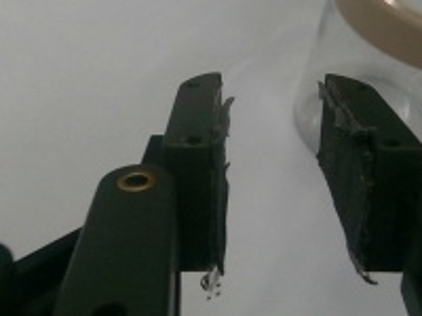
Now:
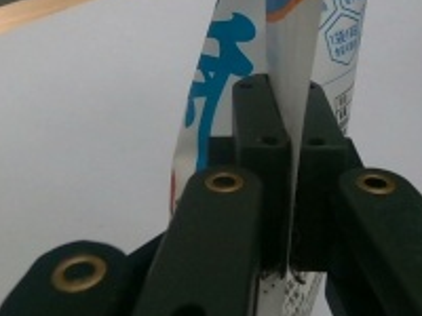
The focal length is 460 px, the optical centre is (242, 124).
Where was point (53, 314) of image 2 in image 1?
on the gripper
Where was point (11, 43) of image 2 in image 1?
out of view
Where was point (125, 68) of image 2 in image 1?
out of view
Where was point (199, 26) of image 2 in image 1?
out of view
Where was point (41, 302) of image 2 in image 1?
on the gripper
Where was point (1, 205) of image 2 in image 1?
out of view
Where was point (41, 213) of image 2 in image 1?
out of view
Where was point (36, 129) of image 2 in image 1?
out of view
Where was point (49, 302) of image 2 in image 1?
on the gripper
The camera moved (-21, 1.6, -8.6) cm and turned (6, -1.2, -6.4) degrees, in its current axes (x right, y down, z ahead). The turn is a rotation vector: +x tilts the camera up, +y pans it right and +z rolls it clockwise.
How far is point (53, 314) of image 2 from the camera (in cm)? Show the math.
Same point in image 1: it moves with the camera, so can't triangulate
Depth by eye: about 5.4 cm
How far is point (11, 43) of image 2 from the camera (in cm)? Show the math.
Same point in image 1: out of view, so can't triangulate
Depth by eye: about 28.8 cm
